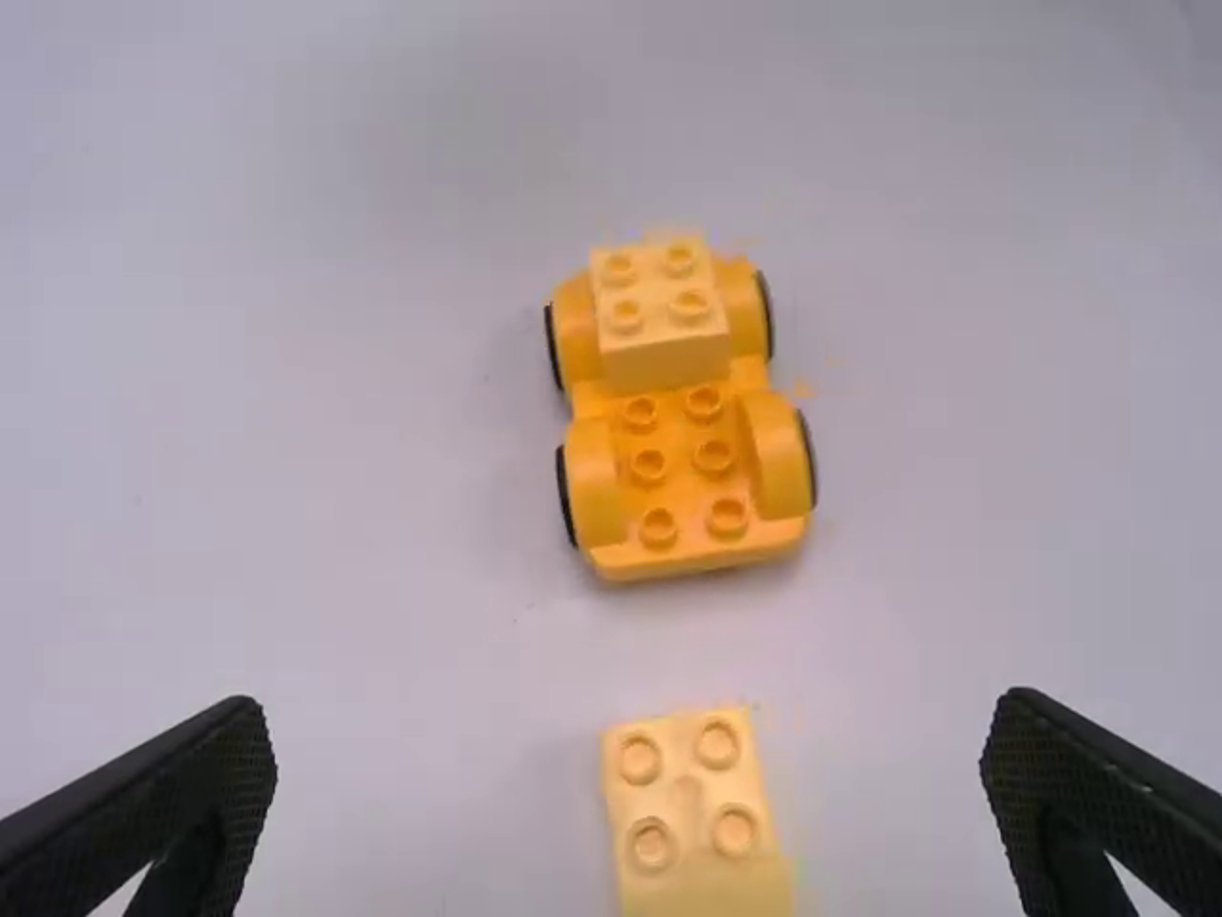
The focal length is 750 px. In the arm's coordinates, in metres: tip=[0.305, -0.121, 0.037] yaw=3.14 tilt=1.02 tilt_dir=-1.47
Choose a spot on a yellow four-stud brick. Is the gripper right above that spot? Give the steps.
Yellow four-stud brick: pixel (695, 877)
Spot straight below the gripper: (683, 802)
Offset right in the image ~ 0.002 m
Offset up in the image ~ -0.013 m
Image right, in the arm's axes = (cos(yaw), sin(yaw)) = (cos(3.14), sin(3.14)) = (-1.000, 0.002)
Image up, in the arm's axes = (-sin(yaw), cos(yaw)) = (-0.002, -1.000)
Move = offset right * image right + offset up * image up = 0.002 * (-1.000, 0.002) + (-0.013) * (-0.002, -1.000) = (-0.002, 0.013) m
Target = tip + move = (0.305, -0.121) + (-0.002, 0.013) = (0.303, -0.108) m
Distance to move = sqrt((-0.002)**2 + 0.013**2) = 0.013 m
Lined up (within 0.02 m)? 0.013 < 0.02, so yes
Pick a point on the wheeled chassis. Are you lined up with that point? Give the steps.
Wheeled chassis: pixel (682, 438)
Spot straight below the gripper: (683, 802)
Offset right in the image ~ 0.004 m
Offset up in the image ~ 0.081 m
Image right, in the arm's axes = (cos(yaw), sin(yaw)) = (cos(3.14), sin(3.14)) = (-1.000, 0.002)
Image up, in the arm's axes = (-sin(yaw), cos(yaw)) = (-0.002, -1.000)
Move = offset right * image right + offset up * image up = 0.004 * (-1.000, 0.002) + 0.081 * (-0.002, -1.000) = (-0.004, -0.081) m
Target = tip + move = (0.305, -0.121) + (-0.004, -0.081) = (0.301, -0.202) m
Distance to move = sqrt((-0.004)**2 + (-0.081)**2) = 0.081 m
Lined up (within 0.02 m)? 0.081 >= 0.02, so no
